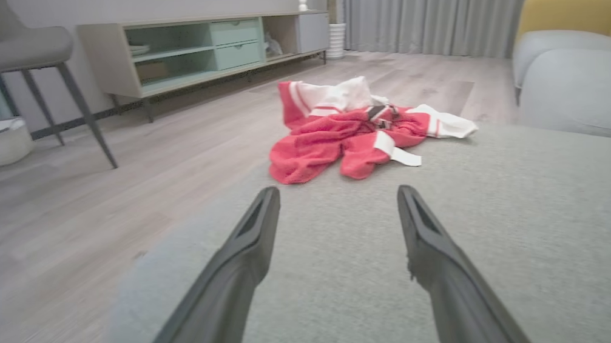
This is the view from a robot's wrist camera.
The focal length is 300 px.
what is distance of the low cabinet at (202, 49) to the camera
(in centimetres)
189.2
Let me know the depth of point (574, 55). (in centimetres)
99.9
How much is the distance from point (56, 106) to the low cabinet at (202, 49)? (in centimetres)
82.5
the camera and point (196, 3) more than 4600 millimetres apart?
no
